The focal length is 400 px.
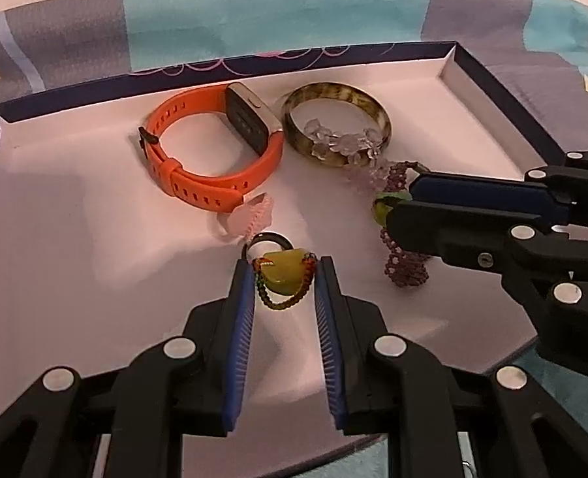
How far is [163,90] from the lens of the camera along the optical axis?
191 mm

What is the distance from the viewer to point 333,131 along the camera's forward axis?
0.197 m

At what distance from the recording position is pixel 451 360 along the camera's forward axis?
0.154 metres

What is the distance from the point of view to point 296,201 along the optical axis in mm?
186

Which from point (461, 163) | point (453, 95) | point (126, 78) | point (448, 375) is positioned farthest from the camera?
point (453, 95)

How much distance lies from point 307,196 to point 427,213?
74 mm

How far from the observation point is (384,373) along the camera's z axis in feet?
0.260

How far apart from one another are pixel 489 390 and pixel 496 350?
101 mm

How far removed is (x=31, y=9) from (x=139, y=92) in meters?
0.112

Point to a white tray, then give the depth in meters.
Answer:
(70,243), 0.157 meters

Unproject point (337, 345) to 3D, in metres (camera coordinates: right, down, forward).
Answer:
(0.010, 0.024, 0.088)

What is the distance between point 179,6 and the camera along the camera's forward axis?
0.224 metres

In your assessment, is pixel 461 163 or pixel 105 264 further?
pixel 461 163

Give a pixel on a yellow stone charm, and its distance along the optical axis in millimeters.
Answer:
[278,273], 125 millimeters

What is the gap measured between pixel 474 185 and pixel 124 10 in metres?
0.228

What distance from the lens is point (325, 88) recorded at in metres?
0.225

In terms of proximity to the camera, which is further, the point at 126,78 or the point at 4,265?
the point at 126,78

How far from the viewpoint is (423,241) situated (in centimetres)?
12.8

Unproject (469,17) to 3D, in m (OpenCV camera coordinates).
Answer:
(0.177, -0.209, 0.322)
